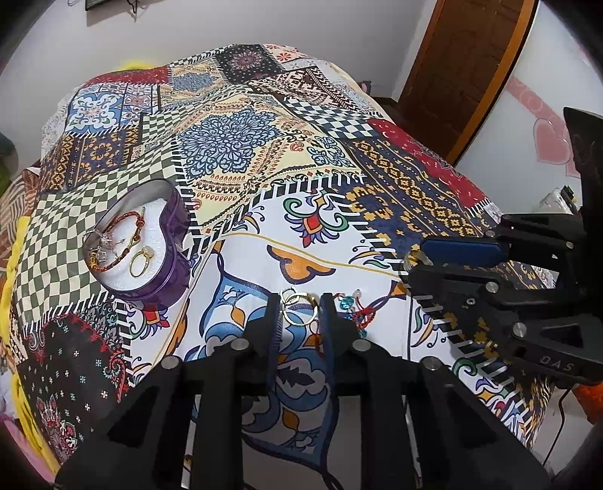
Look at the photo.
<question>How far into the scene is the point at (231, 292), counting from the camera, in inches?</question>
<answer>Around 4.8 inches</answer>
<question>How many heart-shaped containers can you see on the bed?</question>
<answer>There is one heart-shaped container on the bed.</answer>
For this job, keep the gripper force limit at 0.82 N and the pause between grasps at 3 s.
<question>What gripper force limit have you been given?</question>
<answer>The gripper force limit is 0.82 N.</answer>
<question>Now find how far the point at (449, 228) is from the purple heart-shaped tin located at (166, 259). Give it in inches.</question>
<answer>Around 9.0 inches</answer>
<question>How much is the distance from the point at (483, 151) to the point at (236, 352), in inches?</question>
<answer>Around 49.3 inches</answer>
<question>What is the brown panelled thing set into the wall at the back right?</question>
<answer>A wooden door.</answer>
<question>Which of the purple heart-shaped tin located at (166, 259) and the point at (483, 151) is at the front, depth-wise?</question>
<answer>The purple heart-shaped tin located at (166, 259)</answer>
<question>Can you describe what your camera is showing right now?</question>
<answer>I see my black gripper holding a ring and some colourful jewellery above a bed with a patchwork-patterned cover, with a purple heart-shaped tin of jewellery to the left.</answer>
